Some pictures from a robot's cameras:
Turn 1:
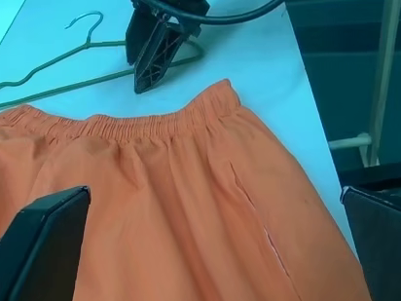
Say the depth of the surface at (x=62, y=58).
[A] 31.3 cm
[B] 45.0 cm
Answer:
B
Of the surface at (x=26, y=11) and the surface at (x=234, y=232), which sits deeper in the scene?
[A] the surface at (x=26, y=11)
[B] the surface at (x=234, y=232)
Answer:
A
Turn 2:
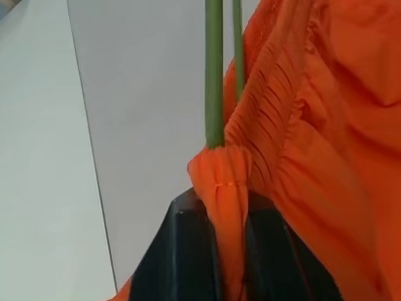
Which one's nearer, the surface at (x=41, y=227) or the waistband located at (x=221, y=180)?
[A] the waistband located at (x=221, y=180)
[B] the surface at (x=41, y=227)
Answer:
A
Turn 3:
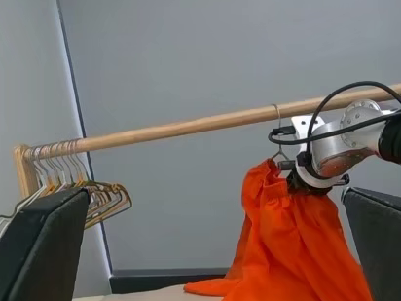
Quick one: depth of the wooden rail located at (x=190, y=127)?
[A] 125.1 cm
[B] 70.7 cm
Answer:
B
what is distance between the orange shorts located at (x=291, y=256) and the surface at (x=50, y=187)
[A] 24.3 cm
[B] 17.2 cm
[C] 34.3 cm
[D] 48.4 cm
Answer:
D
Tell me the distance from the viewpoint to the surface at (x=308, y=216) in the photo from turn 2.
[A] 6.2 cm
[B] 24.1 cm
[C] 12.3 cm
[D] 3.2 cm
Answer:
C
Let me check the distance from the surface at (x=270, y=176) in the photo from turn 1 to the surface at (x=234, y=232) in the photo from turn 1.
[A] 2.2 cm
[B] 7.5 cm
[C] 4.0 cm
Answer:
C
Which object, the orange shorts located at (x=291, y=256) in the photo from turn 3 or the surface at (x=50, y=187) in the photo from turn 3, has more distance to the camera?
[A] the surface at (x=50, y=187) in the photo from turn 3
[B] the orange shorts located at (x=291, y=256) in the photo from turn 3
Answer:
A
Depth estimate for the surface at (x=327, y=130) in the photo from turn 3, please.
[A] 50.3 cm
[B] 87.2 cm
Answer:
A
